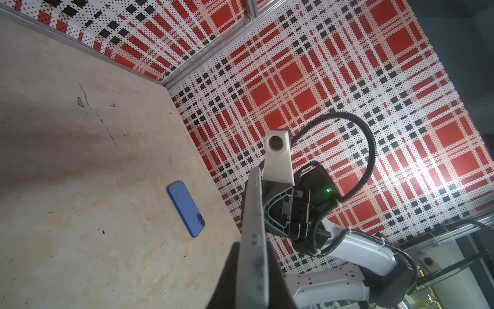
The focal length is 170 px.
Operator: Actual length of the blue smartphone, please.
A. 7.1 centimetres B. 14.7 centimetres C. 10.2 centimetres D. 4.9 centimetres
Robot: B.
